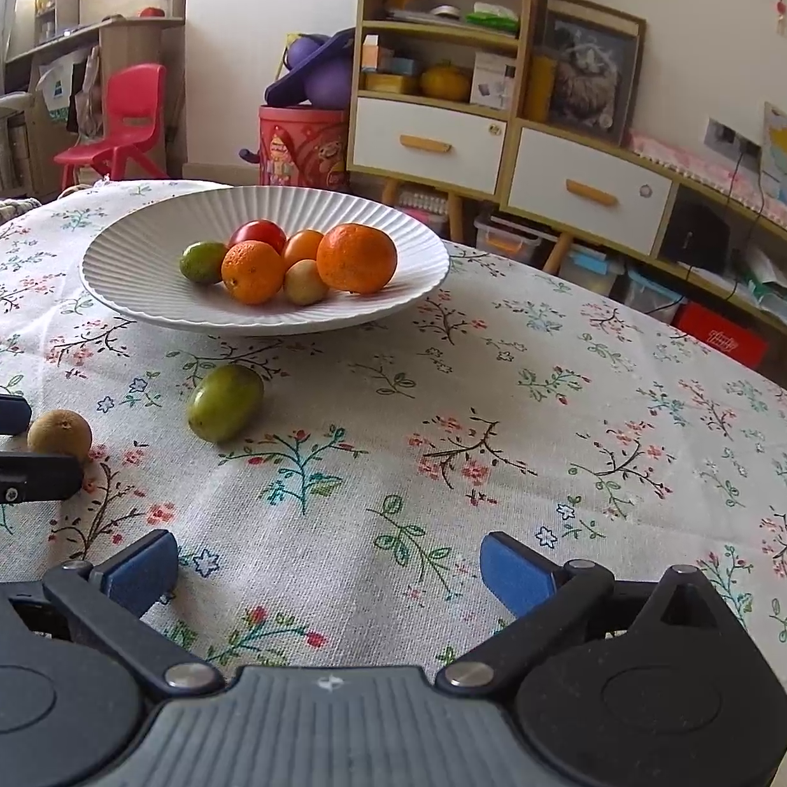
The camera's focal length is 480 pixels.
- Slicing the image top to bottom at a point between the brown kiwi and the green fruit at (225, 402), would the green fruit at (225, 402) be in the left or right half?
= right
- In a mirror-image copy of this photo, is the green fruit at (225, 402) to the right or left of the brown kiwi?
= left
